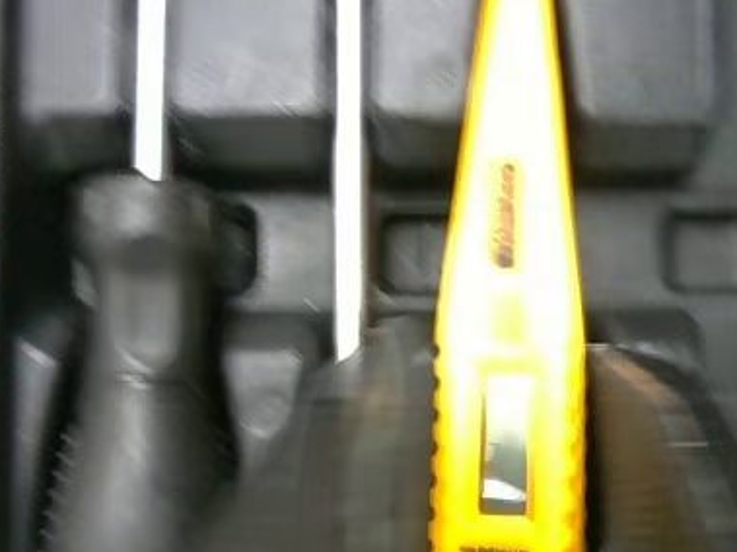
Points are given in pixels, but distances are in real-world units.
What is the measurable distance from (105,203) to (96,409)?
1.08 inches

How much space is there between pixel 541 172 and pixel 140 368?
0.192 feet

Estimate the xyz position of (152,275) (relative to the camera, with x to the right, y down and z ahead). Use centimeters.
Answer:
(-2.9, 0.0, 10.6)

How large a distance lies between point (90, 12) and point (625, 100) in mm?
74

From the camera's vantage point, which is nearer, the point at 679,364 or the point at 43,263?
the point at 679,364

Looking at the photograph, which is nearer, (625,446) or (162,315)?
(625,446)

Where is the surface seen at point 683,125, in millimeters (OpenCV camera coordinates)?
(43, -21, 103)

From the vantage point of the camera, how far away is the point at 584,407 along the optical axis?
91mm

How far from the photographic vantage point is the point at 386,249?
0.397 feet

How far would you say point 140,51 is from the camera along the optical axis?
113mm

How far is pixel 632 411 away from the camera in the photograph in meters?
0.078

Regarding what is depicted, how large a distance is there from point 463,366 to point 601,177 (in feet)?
0.134

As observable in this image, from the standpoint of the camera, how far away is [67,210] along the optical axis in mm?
118

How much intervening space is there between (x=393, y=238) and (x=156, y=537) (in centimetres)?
5.5

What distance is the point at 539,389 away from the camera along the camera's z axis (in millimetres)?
88

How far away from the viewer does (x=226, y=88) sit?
0.362ft

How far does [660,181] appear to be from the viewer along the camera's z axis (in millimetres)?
115

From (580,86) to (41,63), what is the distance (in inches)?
2.89

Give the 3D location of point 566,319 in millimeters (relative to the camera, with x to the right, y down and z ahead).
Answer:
(24, 5, 91)

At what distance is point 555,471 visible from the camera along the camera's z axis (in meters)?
0.085

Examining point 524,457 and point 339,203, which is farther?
point 339,203
